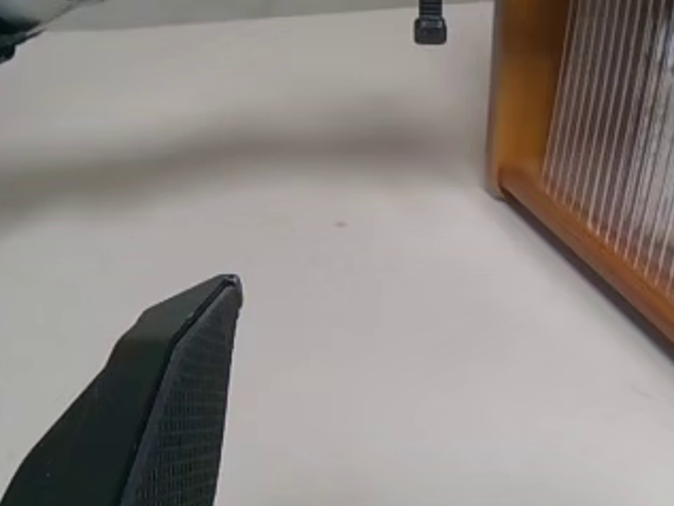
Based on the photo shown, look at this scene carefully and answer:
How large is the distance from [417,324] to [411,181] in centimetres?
12.1

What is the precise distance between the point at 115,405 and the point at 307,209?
325 mm

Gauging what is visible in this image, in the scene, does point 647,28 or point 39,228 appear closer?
point 647,28

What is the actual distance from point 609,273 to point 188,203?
201mm

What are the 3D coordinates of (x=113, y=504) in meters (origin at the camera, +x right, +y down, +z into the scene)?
(-0.018, 0.020, 0.069)

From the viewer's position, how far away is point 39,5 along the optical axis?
328mm

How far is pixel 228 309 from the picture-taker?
10.3cm

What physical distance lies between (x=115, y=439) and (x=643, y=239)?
10.79 inches

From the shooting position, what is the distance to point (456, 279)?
1.144 feet

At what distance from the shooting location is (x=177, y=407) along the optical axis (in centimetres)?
8.3

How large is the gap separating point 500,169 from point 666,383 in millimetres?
140

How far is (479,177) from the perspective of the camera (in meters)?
0.43

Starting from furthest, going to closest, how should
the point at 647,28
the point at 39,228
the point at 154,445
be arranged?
the point at 39,228 → the point at 647,28 → the point at 154,445

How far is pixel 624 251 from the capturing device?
0.32 metres

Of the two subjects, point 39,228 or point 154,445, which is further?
point 39,228

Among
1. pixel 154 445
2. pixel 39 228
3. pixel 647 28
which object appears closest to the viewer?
pixel 154 445

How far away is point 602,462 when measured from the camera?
259 millimetres

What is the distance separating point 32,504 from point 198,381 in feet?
0.08

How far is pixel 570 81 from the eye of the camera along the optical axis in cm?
34.7

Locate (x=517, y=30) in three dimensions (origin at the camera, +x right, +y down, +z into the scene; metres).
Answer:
(0.076, -0.094, 0.348)

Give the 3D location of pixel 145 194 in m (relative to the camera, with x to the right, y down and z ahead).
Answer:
(-0.092, -0.029, 0.420)

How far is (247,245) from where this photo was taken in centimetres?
37.8
